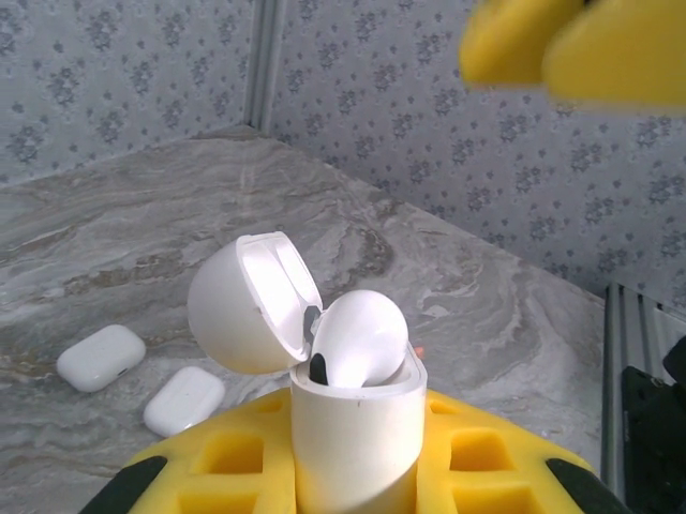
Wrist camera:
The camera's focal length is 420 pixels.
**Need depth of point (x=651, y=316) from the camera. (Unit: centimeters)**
Close to 62.1 centimeters.

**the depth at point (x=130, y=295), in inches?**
Point (x=130, y=295) sits about 16.3 inches away.

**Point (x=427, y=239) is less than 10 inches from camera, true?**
No

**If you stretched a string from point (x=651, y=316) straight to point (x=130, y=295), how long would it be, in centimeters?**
~70.2 centimeters

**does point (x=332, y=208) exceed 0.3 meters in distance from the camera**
Yes

